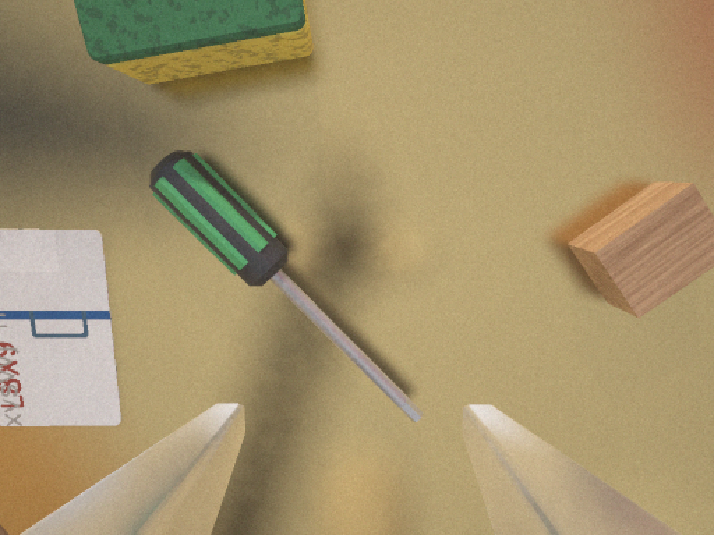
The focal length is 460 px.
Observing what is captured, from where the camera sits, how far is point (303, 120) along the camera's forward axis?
178 mm

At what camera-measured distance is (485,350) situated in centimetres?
19.9

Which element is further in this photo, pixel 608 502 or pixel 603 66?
pixel 603 66

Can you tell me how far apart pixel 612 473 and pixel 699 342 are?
7.1cm

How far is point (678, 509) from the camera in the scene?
21.7cm

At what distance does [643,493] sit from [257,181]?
0.225m

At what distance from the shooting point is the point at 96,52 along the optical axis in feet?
0.448

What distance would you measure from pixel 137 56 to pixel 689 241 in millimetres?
199

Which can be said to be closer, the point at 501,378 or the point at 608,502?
the point at 608,502

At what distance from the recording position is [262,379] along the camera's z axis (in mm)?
199

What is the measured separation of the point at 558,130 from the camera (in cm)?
18.1

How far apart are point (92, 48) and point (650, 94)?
0.647 ft

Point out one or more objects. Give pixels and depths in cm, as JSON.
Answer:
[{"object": "card", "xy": [56, 330], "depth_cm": 19.2}, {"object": "screwdriver", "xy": [248, 248], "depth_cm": 16.7}, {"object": "block", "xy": [649, 247], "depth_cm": 16.9}]

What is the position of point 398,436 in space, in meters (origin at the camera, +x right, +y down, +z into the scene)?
(0.018, 0.076, 0.206)

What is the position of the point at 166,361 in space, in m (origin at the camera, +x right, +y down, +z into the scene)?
(-0.081, 0.040, 0.197)

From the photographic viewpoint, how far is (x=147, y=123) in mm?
177

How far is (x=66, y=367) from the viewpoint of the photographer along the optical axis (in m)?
0.196

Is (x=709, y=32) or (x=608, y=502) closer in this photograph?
(x=608, y=502)
